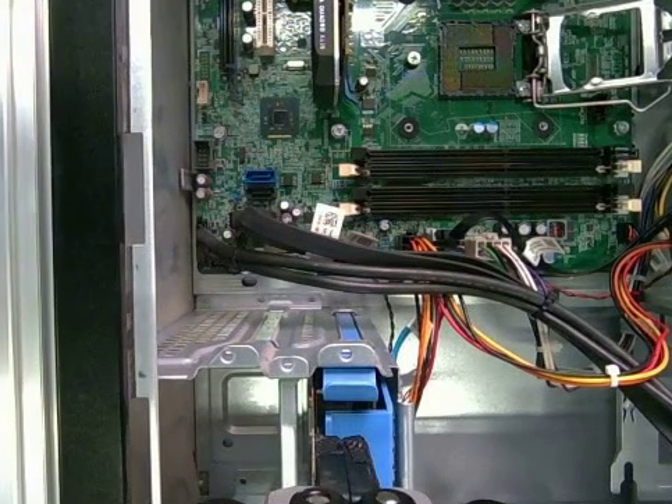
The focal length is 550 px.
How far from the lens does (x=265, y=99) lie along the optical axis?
11.88 inches

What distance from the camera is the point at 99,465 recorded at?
150mm

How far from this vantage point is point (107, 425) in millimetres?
150

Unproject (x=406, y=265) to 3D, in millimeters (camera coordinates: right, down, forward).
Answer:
(31, 6, 242)

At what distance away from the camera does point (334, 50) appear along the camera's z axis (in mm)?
234

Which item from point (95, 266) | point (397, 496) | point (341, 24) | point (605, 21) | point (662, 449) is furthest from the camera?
point (605, 21)

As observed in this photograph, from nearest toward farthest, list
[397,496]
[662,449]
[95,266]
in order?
1. [397,496]
2. [95,266]
3. [662,449]

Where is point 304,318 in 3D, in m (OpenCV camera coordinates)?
(-0.015, 0.031, 0.263)

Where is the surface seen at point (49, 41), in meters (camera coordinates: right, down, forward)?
(-0.079, -0.058, 0.146)

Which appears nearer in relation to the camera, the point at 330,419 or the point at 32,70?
the point at 330,419

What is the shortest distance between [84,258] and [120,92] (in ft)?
0.155

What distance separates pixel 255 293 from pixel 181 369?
147 millimetres

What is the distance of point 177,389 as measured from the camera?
27.9cm

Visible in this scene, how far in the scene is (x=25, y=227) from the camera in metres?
0.320

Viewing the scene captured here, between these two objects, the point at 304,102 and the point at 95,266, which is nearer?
the point at 95,266

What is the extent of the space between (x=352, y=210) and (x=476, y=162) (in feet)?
0.244

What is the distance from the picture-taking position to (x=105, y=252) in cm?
14.9

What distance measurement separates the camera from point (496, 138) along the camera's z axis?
0.307 metres

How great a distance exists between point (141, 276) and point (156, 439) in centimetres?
4.8

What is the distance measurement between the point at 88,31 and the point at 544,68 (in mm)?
241

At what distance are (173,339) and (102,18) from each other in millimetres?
121

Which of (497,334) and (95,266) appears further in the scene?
(497,334)

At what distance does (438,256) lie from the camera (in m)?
0.250
